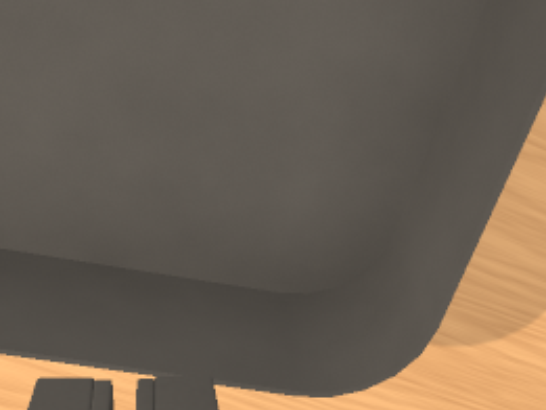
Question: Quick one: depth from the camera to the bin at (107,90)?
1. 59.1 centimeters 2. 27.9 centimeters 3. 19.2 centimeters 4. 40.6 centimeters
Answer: 2

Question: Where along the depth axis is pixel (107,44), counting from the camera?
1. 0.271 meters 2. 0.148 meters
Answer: 1

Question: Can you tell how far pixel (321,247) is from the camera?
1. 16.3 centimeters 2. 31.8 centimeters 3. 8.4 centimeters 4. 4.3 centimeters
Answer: 2

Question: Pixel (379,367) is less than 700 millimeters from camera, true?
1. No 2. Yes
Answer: 2

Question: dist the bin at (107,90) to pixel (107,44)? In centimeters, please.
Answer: 1.5 centimeters.

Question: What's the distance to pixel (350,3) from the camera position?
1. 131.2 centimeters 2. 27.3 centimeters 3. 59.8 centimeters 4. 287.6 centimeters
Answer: 2

